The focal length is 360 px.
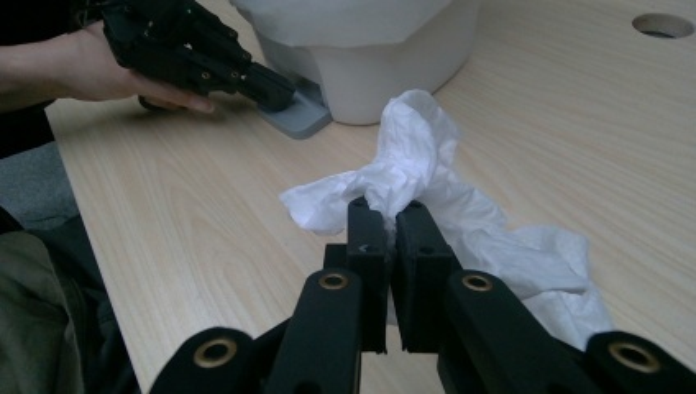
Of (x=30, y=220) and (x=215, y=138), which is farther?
(x=30, y=220)

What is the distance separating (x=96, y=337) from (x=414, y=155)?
1.129 ft

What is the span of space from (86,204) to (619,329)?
0.367 metres

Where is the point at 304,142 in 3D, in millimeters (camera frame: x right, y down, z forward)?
(-36, -46, 298)

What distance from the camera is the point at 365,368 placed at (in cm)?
18.3

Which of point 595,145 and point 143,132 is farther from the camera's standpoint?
point 143,132

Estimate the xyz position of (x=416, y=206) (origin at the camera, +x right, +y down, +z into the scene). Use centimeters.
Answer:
(2.0, 0.3, 10.4)

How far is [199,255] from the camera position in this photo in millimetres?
240

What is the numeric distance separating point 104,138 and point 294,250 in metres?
0.237

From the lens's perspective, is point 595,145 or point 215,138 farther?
point 215,138

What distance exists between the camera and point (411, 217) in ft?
0.303

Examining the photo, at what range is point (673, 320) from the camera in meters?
0.180

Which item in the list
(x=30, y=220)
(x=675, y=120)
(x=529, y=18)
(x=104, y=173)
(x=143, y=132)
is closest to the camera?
(x=675, y=120)

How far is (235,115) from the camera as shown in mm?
332

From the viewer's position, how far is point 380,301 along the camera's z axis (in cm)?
7.7

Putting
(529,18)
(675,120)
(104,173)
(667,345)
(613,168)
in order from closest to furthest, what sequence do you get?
(667,345)
(613,168)
(675,120)
(104,173)
(529,18)

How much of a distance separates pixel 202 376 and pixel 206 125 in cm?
31.3

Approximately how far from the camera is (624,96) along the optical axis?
28.6 cm

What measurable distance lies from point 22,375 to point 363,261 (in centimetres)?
33.0

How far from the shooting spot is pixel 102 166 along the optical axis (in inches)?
12.19

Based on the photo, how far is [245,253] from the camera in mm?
237

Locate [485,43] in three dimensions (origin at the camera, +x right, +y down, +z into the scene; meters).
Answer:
(0.138, -0.154, 0.357)

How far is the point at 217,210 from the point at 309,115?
108 millimetres
